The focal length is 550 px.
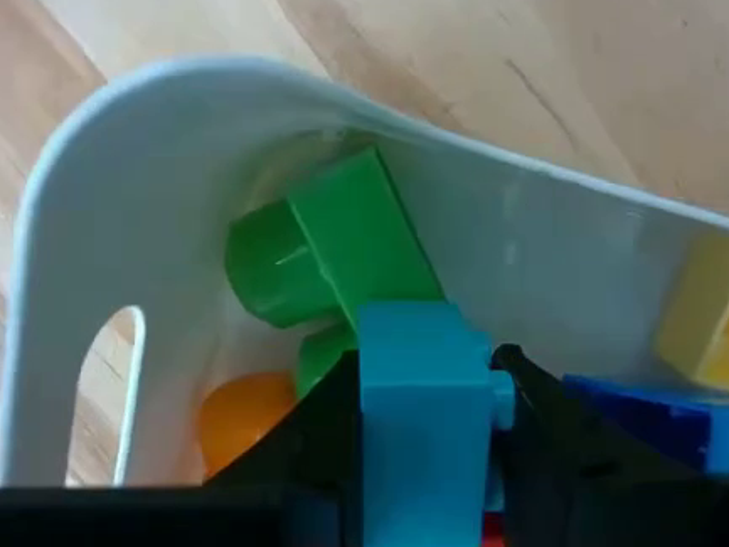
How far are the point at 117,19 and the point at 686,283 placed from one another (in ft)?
0.493

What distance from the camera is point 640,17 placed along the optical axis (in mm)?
124

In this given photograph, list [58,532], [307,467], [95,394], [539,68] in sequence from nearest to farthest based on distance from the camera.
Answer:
[58,532]
[307,467]
[539,68]
[95,394]

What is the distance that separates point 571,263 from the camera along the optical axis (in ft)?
0.452

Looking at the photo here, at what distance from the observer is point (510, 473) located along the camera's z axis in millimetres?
80

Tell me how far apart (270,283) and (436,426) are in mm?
50

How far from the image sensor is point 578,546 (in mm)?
60

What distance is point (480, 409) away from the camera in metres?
0.079

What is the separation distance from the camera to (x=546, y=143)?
0.132 m

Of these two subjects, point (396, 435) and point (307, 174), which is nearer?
point (396, 435)

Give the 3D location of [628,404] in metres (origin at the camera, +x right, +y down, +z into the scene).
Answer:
(0.056, 0.028, 0.114)

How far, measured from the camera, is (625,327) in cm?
14.2

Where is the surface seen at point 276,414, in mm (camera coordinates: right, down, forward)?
(-20, 33, 126)

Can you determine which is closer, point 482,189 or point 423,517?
point 423,517

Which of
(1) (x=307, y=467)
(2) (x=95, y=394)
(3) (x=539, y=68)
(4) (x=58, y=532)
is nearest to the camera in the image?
(4) (x=58, y=532)

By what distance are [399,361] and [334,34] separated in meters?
0.082

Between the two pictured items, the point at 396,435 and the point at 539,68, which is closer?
the point at 396,435

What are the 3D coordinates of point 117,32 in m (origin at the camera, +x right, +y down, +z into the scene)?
(-0.058, -0.057, 0.128)

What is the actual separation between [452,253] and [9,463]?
101mm

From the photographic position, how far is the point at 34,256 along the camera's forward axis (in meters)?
0.057

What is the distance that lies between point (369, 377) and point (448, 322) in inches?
0.99

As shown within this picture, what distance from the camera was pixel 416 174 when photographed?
0.132 meters
